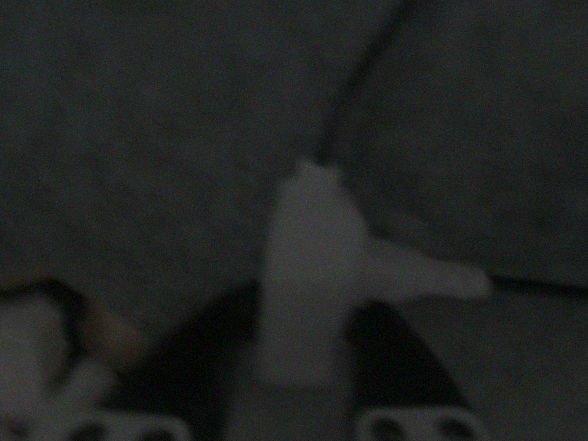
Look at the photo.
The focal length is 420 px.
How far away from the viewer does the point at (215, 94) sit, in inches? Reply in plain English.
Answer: I'd estimate 4.3 inches.
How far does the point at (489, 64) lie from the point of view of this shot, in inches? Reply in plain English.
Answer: Roughly 4.0 inches from the viewpoint.
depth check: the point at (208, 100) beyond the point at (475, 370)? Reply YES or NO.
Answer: NO
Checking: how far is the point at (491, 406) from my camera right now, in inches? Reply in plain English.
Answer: It's 6.5 inches away.
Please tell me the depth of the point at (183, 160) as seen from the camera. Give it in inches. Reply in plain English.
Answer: It's about 4.7 inches away.
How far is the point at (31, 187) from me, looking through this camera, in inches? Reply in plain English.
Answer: Depth: 5.0 inches.
